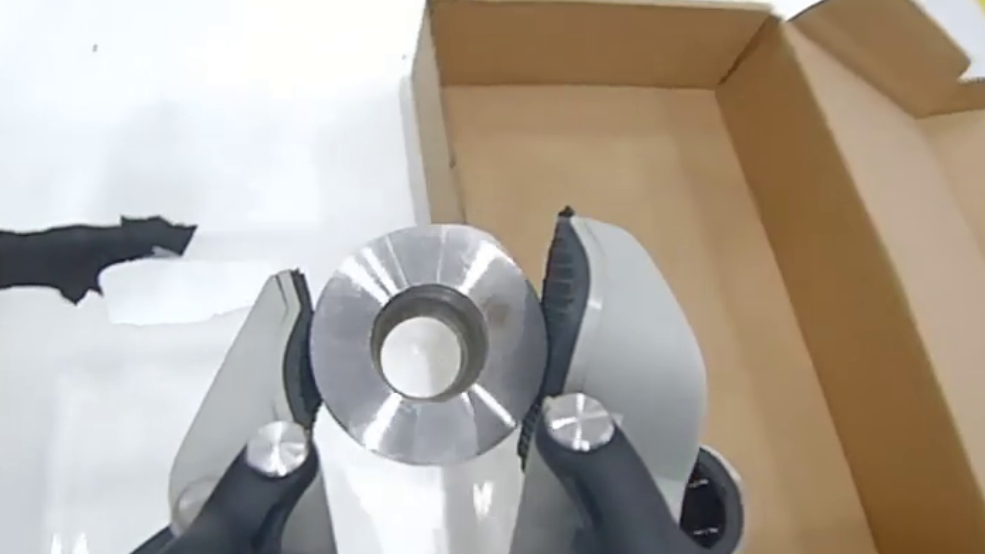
Quick one: depth of the small shiny silver cylinder at (451,273)? 0.114 m or so.
width of the small shiny silver cylinder at (451,273)? 0.038 m
